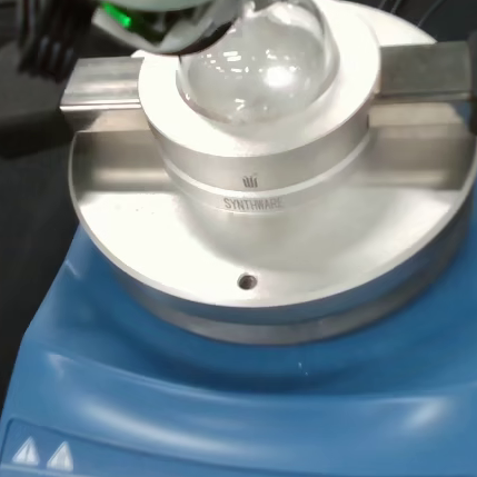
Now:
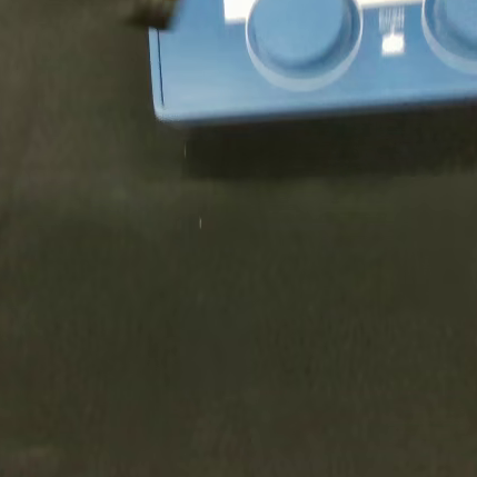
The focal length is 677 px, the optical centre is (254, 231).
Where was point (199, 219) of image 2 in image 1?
out of view
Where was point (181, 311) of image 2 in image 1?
out of view
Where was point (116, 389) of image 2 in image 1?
out of view
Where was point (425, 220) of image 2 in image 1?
out of view
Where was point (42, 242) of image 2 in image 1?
out of view
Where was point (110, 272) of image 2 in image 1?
out of view
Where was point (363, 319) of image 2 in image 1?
out of view
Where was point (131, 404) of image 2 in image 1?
out of view
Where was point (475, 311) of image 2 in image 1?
out of view
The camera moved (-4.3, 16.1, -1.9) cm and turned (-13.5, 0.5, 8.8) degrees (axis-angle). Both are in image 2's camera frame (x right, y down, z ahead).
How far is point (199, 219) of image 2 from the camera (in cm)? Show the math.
Match in image 1: out of view, so can't triangulate
Estimated depth: about 25.8 cm
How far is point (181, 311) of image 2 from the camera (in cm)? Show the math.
Match in image 1: out of view, so can't triangulate
Estimated depth: about 24.6 cm
